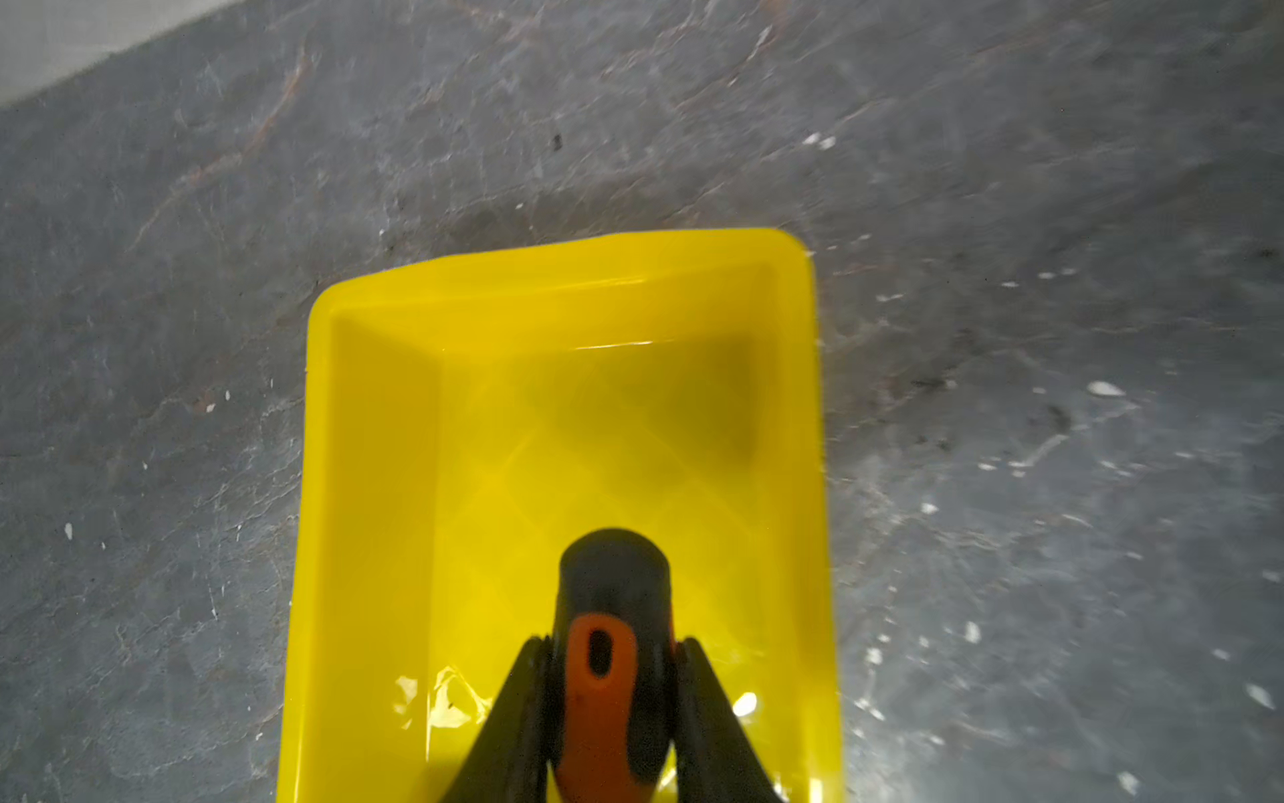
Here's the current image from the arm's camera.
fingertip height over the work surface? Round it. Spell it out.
five inches
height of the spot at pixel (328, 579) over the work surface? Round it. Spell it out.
three inches
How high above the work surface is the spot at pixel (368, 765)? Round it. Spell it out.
two inches
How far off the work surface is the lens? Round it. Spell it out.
eight inches
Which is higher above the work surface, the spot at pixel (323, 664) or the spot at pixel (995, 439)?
the spot at pixel (323, 664)
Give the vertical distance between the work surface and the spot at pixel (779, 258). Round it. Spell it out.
three inches
